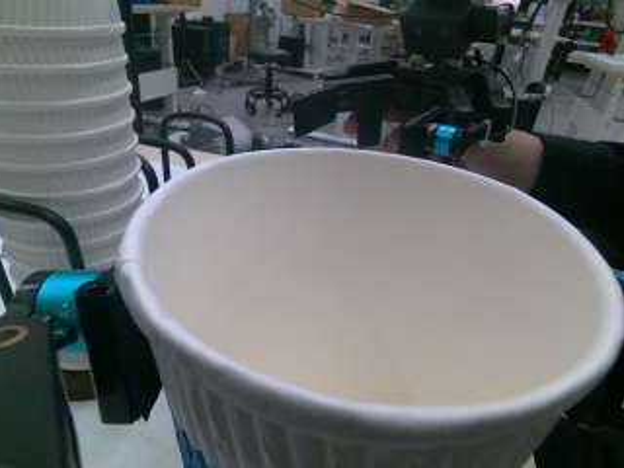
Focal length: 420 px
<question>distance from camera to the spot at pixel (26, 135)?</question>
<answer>0.187 m.</answer>
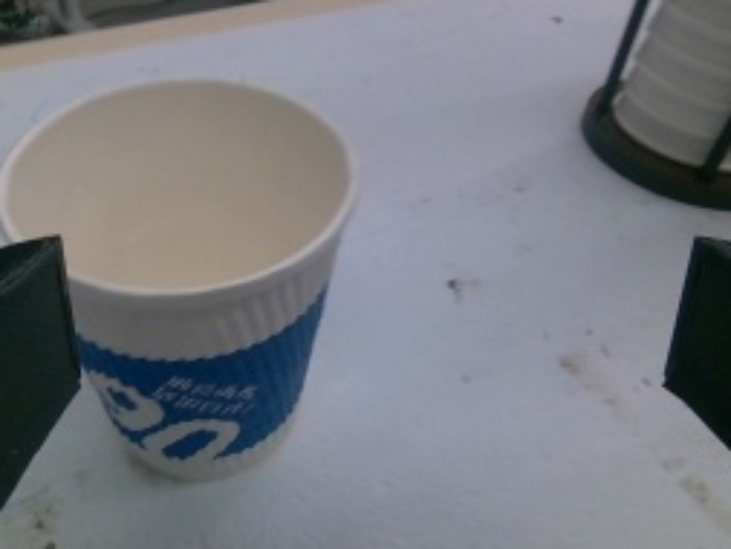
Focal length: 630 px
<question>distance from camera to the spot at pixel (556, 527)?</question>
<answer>0.186 m.</answer>
